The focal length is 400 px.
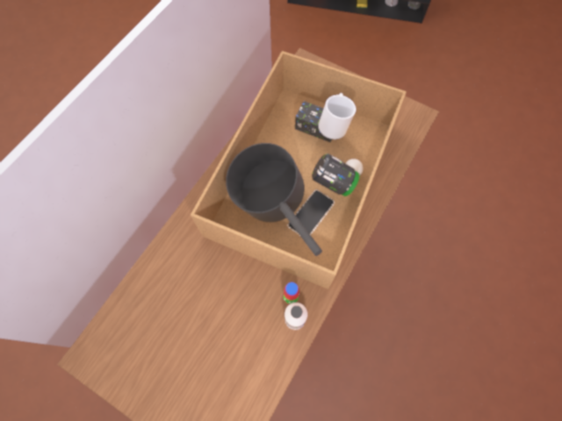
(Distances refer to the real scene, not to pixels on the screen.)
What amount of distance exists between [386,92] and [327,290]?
618 mm

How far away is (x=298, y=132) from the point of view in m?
1.32

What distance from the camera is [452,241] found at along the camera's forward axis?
2039 millimetres

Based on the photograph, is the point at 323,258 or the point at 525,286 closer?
the point at 323,258

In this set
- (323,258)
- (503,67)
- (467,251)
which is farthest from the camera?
(503,67)

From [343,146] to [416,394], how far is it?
1194mm

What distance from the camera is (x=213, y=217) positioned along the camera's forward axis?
120.2cm

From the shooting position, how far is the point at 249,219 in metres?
1.21

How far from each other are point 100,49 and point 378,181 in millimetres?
2158

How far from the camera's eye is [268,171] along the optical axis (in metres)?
1.19

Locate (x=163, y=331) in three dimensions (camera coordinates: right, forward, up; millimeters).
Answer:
(-319, 1087, -329)

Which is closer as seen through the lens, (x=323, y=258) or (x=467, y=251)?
(x=323, y=258)

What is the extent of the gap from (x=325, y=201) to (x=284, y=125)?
306 millimetres

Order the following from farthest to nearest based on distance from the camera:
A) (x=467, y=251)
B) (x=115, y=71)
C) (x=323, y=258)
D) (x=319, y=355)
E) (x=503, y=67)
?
(x=503, y=67), (x=467, y=251), (x=319, y=355), (x=323, y=258), (x=115, y=71)

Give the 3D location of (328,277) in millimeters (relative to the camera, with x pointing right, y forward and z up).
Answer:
(122, 1014, -171)

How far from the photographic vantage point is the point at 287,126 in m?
1.33

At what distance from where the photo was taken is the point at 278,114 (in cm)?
135.3

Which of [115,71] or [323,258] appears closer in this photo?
[115,71]

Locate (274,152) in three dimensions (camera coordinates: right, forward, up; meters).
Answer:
(-0.019, 1.137, 0.166)

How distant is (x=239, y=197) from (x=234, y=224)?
0.09m

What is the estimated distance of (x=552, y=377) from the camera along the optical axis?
179.1 centimetres

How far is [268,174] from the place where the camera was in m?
1.19

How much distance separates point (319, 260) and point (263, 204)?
0.23 m
